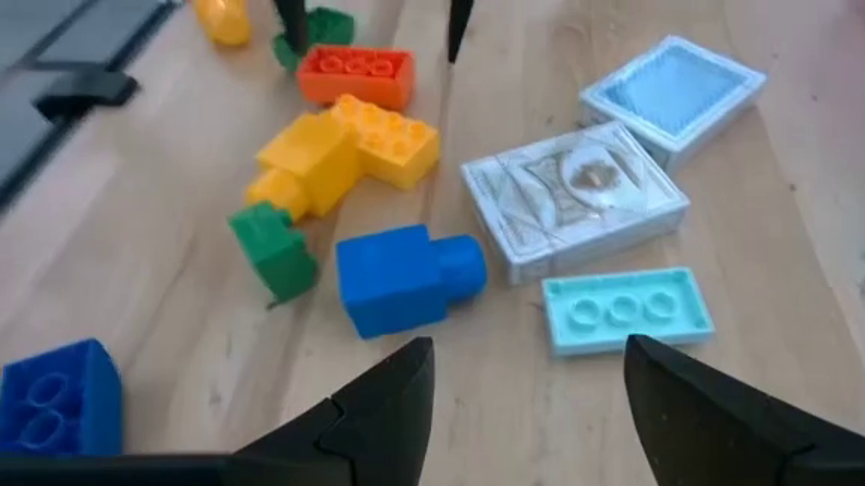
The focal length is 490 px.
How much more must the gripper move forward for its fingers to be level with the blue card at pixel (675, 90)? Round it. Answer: ~19 centimeters
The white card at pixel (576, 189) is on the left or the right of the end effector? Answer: right
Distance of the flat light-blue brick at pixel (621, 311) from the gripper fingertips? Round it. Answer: ~10 centimeters
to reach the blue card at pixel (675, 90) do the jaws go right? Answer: yep
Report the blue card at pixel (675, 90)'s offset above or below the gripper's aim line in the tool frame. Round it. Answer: up: 6 centimeters
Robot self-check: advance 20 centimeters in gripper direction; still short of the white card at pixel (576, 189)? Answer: nope
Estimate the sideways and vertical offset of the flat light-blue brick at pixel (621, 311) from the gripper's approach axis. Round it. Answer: right: 5 centimeters, then down: 3 centimeters
